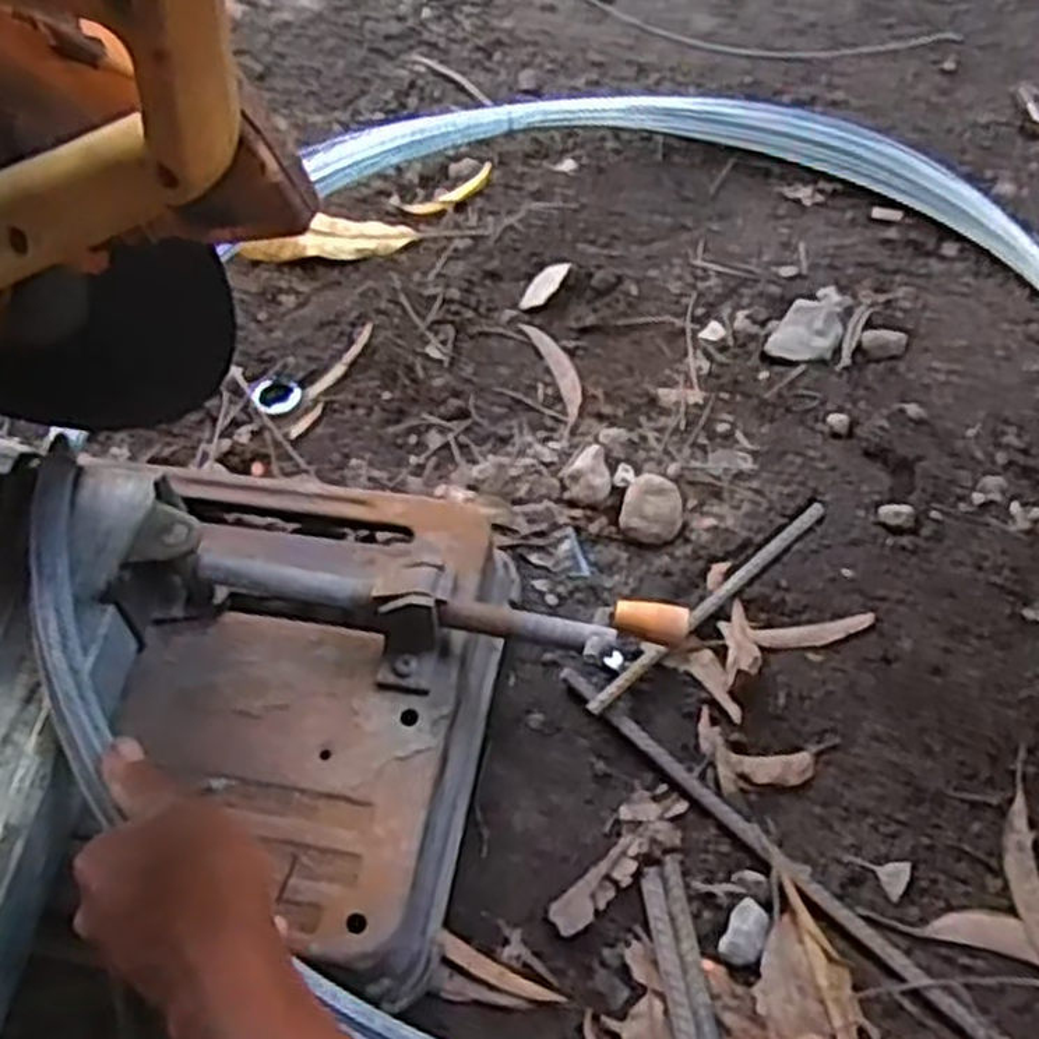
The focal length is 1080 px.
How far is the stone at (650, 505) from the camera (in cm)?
70.9
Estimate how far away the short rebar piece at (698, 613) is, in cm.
66.8
